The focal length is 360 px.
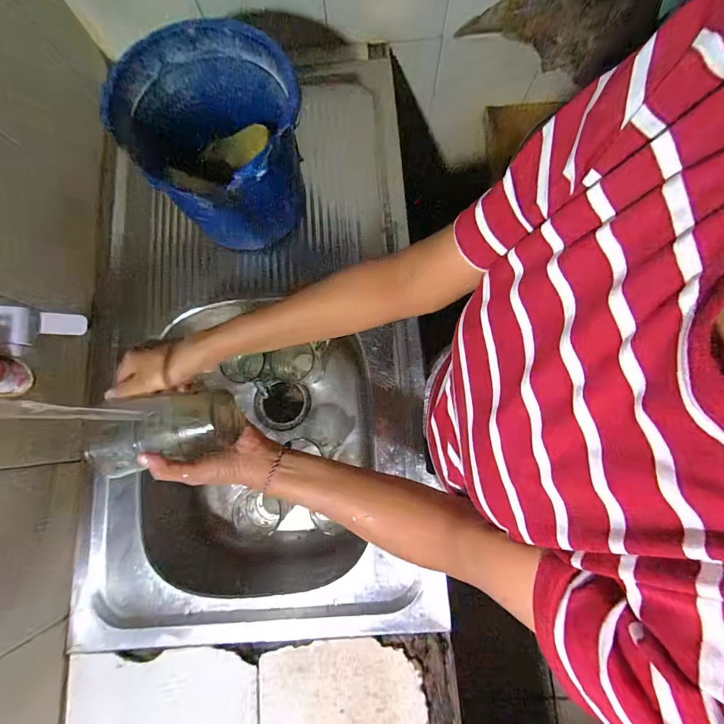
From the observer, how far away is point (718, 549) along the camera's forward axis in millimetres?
146

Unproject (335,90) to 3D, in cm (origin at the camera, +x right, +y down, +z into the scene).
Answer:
(-4.9, -49.7, 66.3)

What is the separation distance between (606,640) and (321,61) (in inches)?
32.51

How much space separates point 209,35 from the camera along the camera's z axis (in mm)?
452

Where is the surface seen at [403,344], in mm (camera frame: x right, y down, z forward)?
(62, -26, 537)

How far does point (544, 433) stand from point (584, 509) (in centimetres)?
4.6

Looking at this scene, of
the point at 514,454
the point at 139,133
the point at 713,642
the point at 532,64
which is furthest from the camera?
the point at 532,64

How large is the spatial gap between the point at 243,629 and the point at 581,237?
22.83 inches

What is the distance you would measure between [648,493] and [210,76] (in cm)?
64.3

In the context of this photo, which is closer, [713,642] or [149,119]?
[713,642]

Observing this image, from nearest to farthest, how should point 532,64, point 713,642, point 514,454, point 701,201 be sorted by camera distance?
point 713,642
point 701,201
point 514,454
point 532,64

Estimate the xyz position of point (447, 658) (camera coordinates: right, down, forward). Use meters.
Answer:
(0.112, 0.386, 0.472)

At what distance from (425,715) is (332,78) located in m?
0.98

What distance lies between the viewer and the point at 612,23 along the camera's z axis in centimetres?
65.5

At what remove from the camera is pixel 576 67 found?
2.385 feet

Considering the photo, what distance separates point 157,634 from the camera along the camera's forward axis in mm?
480

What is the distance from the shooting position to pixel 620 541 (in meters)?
0.18

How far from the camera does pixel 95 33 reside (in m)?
0.63

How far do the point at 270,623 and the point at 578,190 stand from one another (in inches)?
22.74

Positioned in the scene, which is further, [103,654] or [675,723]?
[103,654]

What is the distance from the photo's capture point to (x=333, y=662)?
465 millimetres

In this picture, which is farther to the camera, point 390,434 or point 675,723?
point 390,434

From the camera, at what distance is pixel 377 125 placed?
72.1 centimetres
